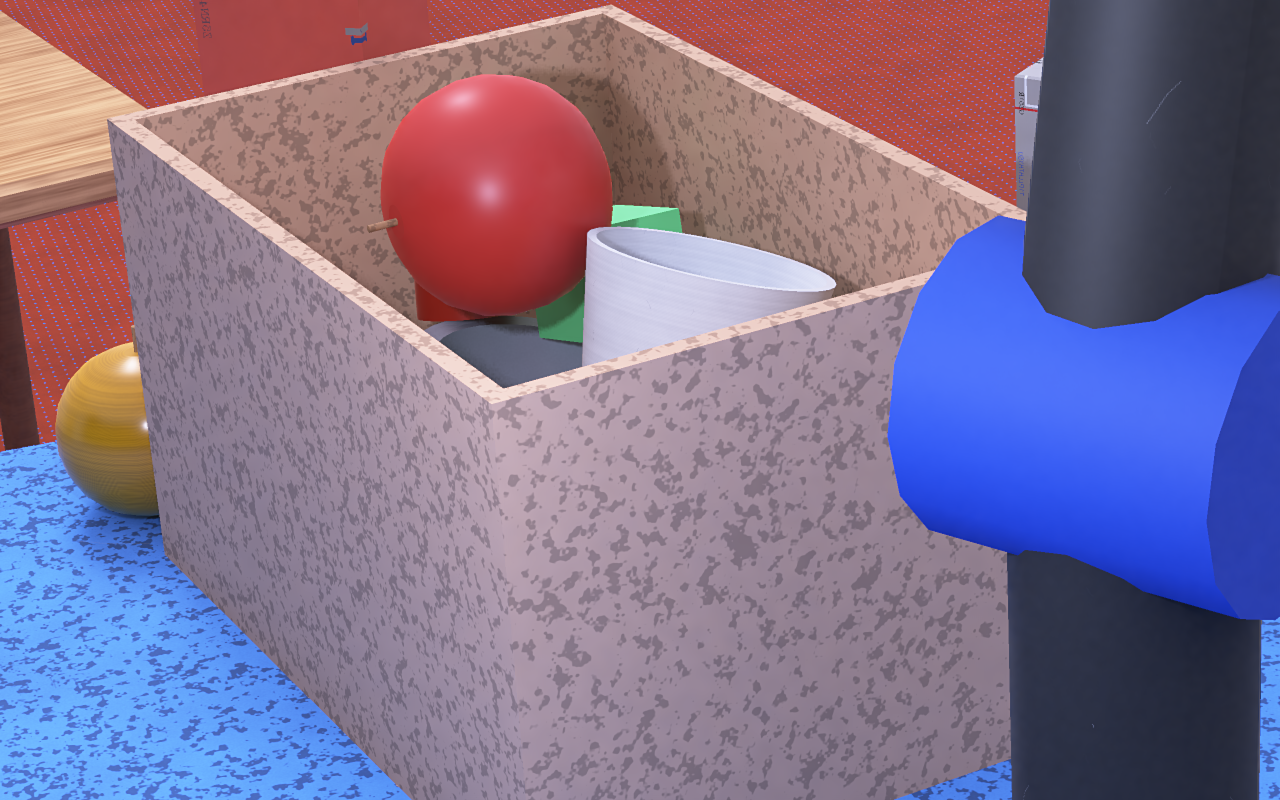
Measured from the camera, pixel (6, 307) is 268 cm away.
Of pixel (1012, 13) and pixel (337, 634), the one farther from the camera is pixel (1012, 13).
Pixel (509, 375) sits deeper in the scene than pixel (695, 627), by 22 cm.
